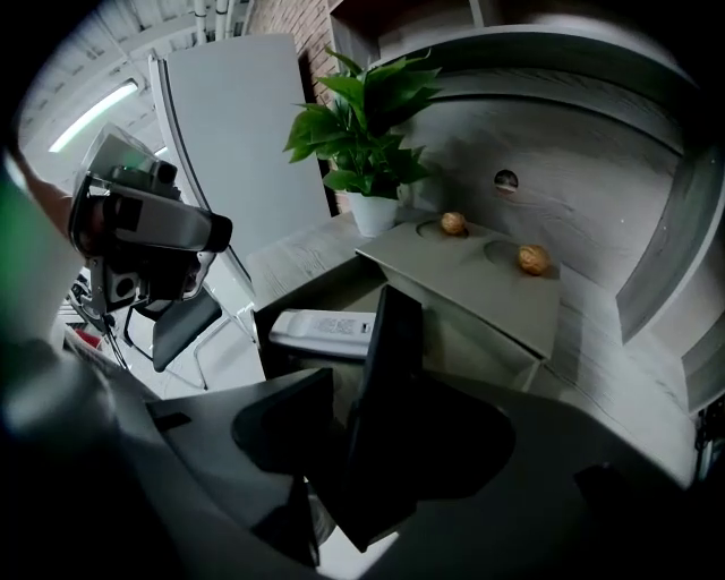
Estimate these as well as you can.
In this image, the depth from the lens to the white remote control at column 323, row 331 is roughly 16.7 centimeters.
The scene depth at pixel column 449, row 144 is 28.8 centimeters.
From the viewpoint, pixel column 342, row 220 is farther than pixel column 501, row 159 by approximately 22.9 centimeters.
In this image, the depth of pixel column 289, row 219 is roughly 70.9 centimeters.
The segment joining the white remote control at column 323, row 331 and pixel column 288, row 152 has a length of 76.9 centimeters.
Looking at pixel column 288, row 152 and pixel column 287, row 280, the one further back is pixel column 288, row 152.
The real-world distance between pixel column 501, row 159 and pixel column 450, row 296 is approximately 32.7 centimeters.
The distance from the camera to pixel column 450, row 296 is 14.9 centimeters.
